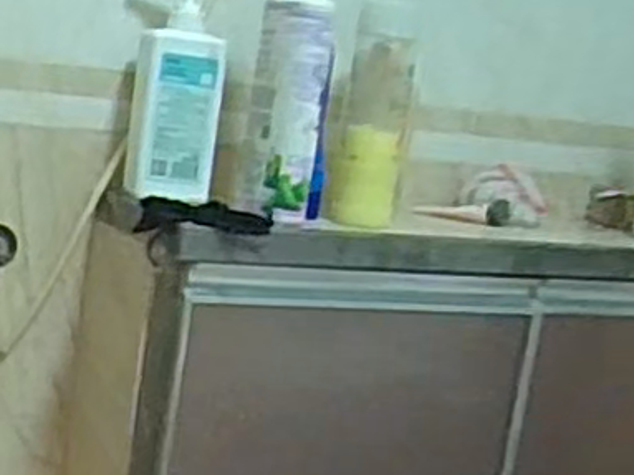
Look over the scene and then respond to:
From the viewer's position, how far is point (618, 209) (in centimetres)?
132.4

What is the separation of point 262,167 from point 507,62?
0.45 metres

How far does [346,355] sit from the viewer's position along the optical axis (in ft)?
5.35

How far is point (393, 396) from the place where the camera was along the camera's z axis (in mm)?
1504

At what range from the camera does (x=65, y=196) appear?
1.07 meters

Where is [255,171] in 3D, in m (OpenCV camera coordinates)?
(-0.057, -0.058, 1.016)

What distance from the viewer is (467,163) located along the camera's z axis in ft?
4.41

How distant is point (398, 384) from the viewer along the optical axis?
1.49 metres

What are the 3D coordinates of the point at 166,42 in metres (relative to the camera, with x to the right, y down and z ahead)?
(-0.138, -0.178, 1.033)

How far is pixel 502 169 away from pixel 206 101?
1.269ft

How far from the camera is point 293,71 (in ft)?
3.25

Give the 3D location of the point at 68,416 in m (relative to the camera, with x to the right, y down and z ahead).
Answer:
(-0.250, 0.180, 1.124)

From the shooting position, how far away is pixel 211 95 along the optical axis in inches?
41.32

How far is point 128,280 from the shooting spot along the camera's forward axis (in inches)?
43.79
